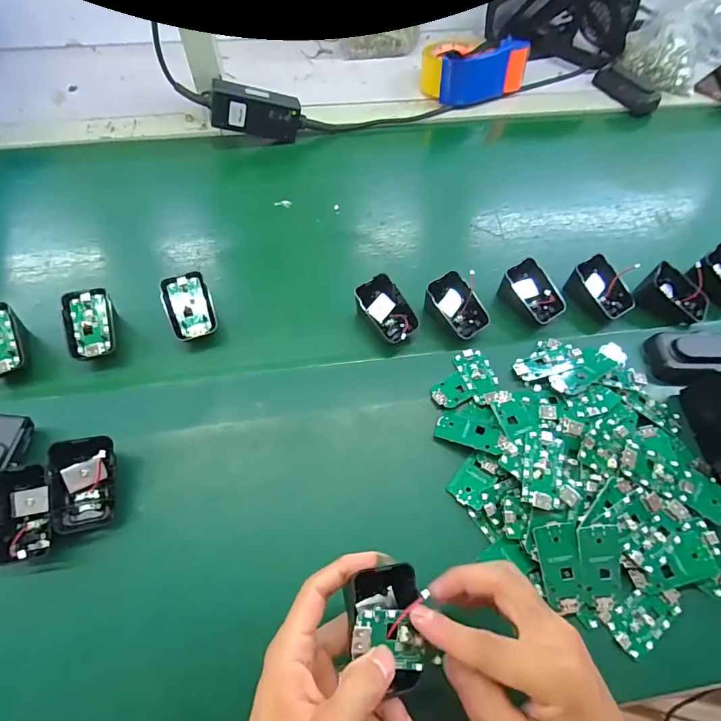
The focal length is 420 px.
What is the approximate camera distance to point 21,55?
28.61 inches

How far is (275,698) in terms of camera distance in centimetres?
22.4

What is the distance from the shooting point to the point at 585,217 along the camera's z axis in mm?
550

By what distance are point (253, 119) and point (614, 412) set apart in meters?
0.562

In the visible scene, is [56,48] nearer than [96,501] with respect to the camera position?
No

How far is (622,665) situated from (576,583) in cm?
6.4

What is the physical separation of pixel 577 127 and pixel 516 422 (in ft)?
1.988

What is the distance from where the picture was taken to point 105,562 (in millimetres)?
331

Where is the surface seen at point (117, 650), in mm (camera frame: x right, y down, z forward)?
(-179, 213, 310)

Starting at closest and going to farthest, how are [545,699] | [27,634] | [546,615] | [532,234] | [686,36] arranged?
[545,699] < [546,615] < [27,634] < [532,234] < [686,36]

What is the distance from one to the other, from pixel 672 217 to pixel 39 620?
793 millimetres

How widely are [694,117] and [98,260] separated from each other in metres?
0.935

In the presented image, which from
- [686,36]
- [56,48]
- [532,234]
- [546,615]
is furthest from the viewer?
[56,48]

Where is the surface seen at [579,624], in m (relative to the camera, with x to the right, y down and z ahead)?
(0.169, 0.204, 0.325)

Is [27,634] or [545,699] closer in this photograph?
[545,699]

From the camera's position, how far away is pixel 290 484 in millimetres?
367

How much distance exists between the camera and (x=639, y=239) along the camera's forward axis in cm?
53.1

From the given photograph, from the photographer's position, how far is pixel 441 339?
0.454 m

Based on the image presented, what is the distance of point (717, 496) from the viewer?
36.0 cm

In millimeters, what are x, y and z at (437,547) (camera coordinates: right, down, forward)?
(64, 154, 348)

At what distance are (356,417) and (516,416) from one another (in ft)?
0.470

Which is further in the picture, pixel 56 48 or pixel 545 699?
pixel 56 48

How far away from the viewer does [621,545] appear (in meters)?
0.330
